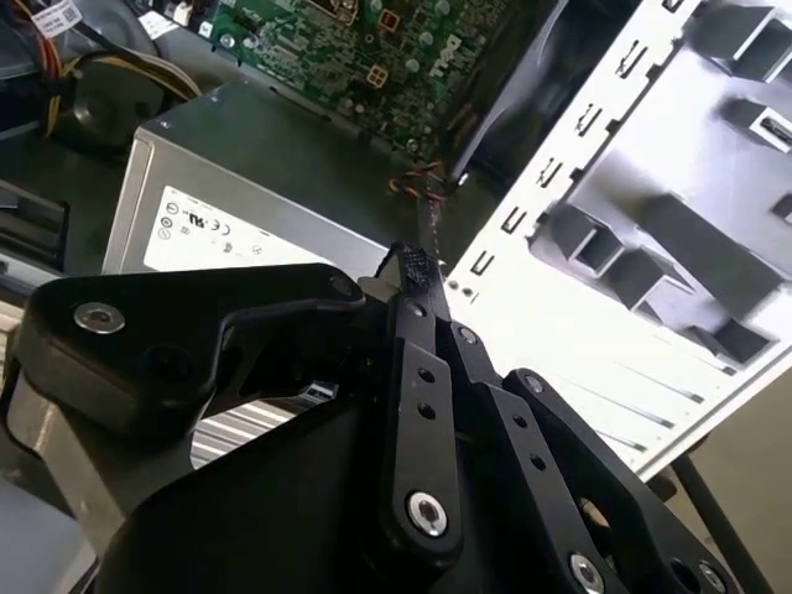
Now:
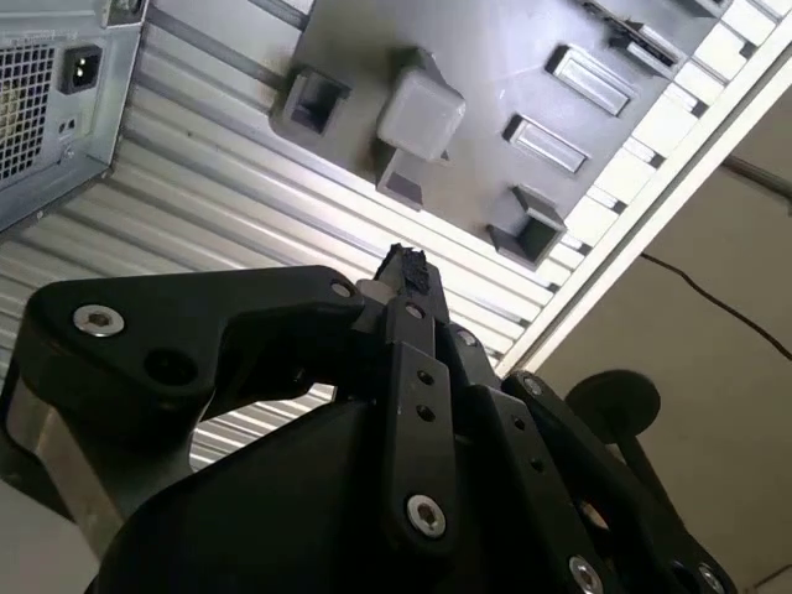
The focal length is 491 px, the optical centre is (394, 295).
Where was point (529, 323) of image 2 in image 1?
[704, 400]
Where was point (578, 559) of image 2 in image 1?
on the gripper
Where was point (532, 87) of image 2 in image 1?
[760, 225]
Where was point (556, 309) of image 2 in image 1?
[731, 390]
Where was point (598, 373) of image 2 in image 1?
hidden
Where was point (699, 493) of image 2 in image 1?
[743, 511]
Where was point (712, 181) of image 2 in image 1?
hidden
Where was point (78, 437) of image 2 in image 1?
on the gripper
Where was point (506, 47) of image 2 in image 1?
[745, 197]
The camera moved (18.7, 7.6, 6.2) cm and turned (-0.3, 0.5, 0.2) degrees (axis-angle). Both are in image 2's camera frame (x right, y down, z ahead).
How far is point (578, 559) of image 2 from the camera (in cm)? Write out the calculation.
Match in image 1: it moves with the camera, so can't triangulate
Depth by eye ≈ 6.6 cm
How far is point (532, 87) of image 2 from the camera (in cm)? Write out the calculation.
Match in image 1: (760, 225)
Lens distortion: small
With the camera's turn undone = (760, 225) rotated by (0.3, -0.5, -0.2) degrees = (753, 222)
Parallax in x = 753 - 532 = 221 px
Pixels from centre = 753 - 394 = 359 px
Depth = (focal length · move right - pixels from centre · move ahead) / parallax = (491 · 18.7 - 359 · 6.2) / 221 = (9181.7 - 2225.8) / 221 = 6955.9 / 221 = 31.5 cm
